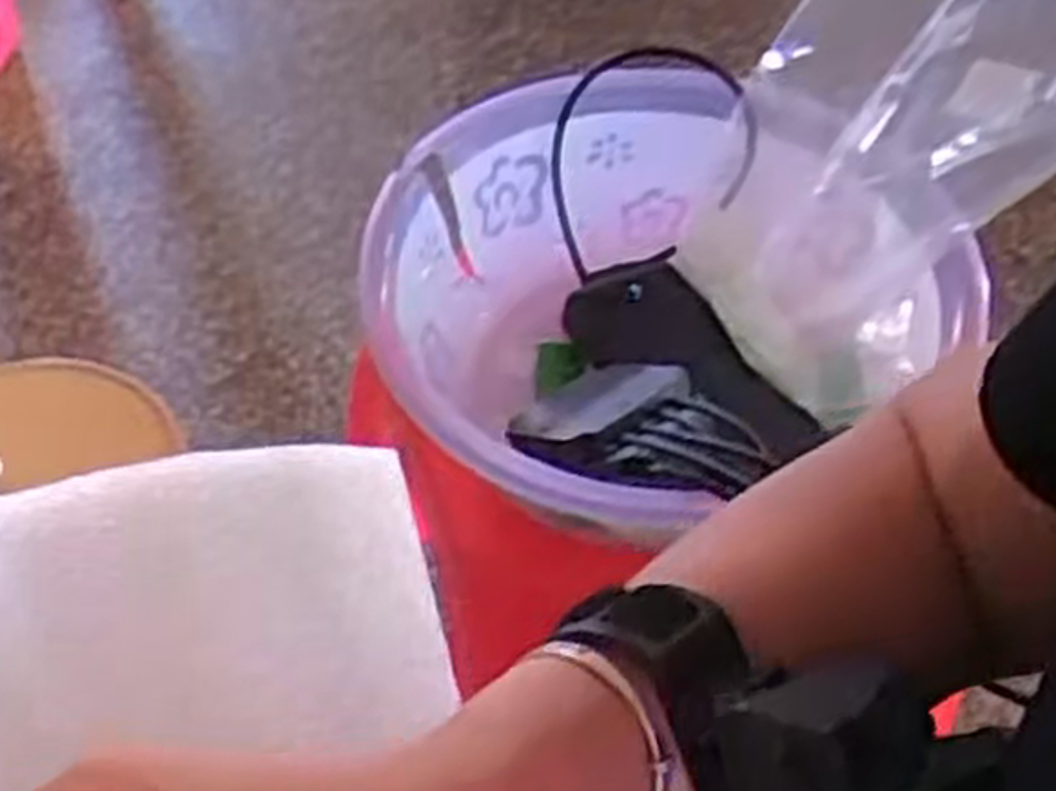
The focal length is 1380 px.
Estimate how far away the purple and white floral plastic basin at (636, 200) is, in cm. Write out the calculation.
Edges: (551, 514), (971, 238)
Physical size ≈ 25.8 cm
Size in pixels = √((971 - 551)² + (514 - 238)²) = 503 px
Depth = focal length · physical size / size in pixels = 1380 · 25.8 / 503 = 70.8 cm
